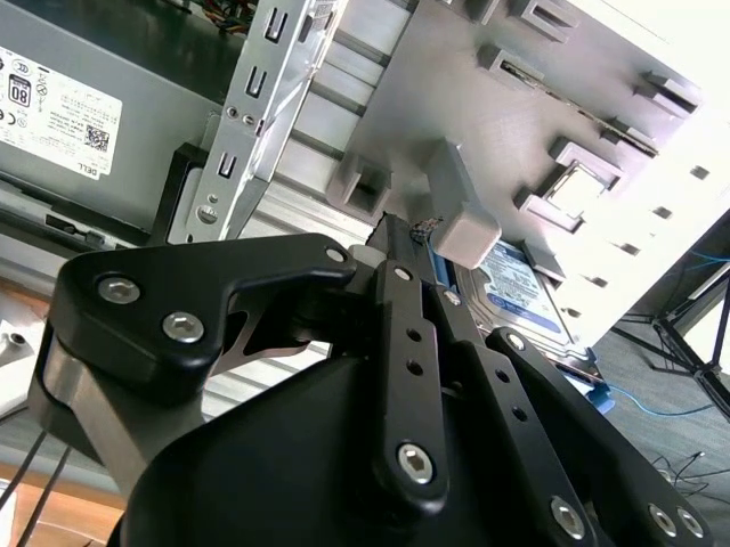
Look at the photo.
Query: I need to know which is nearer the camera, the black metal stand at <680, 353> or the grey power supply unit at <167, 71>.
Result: the grey power supply unit
